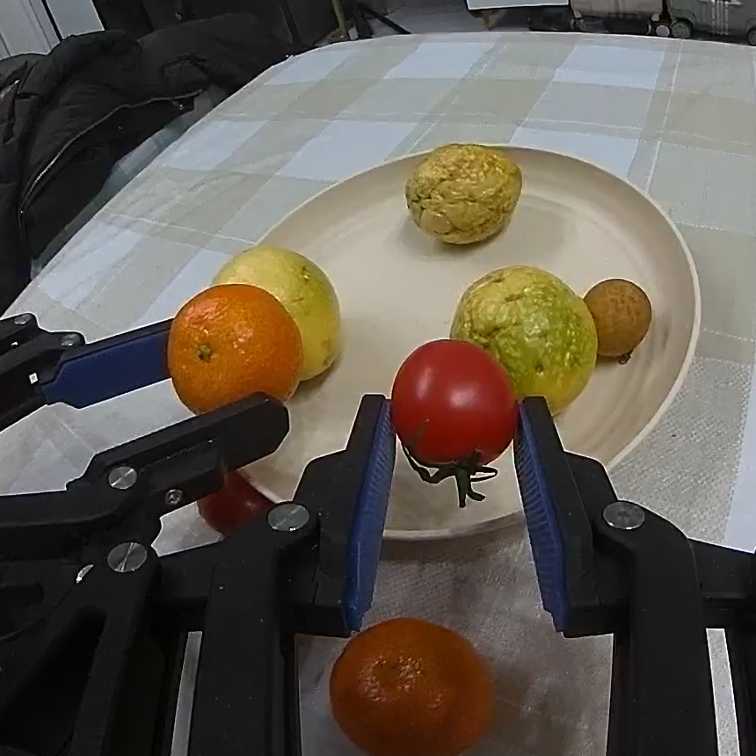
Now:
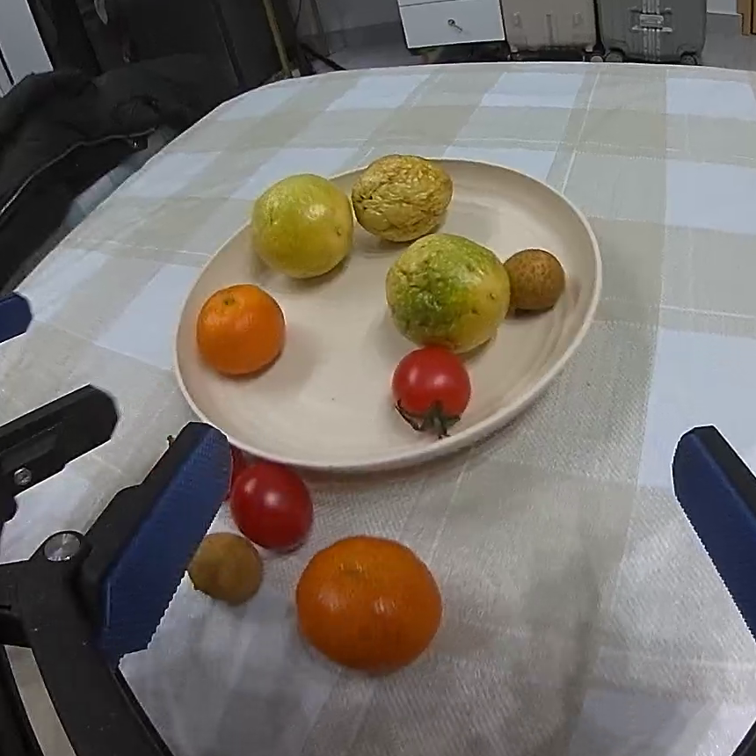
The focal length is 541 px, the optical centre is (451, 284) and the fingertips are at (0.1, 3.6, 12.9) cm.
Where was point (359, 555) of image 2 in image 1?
[406, 647]
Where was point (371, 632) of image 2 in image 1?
[413, 729]
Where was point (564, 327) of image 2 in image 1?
[650, 373]
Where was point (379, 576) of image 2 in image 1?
[427, 674]
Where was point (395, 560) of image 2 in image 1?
[447, 655]
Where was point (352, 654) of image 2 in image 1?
[389, 749]
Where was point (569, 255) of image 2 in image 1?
[658, 279]
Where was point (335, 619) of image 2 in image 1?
[374, 713]
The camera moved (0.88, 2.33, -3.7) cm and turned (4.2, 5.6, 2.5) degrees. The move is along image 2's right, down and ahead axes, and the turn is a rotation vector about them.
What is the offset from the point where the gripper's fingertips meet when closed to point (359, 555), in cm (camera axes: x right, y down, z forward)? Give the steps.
In image 1: (406, 647)
Lens distortion: too large to triangulate
Estimated depth: about 14.5 cm
Right of the camera: about -2.7 cm
Down from the camera: about 8.1 cm
Offset = (right, down, depth) - fingertips = (-2.7, 8.1, 14.5) - (0.1, 3.6, 12.9) = (-2.8, 4.5, 1.6) cm
If I closed now, would that point be between the fingertips? no
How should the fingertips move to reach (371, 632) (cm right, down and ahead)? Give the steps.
In image 1: (413, 729)
Lens distortion: too large to triangulate
Estimated depth: about 12.9 cm
Right of the camera: about -2.3 cm
Down from the camera: about 9.9 cm
Offset = (right, down, depth) - fingertips = (-2.3, 9.9, 12.9) - (0.1, 3.6, 12.9) = (-2.4, 6.3, 0.0) cm
If I closed now, would that point be between the fingertips? no
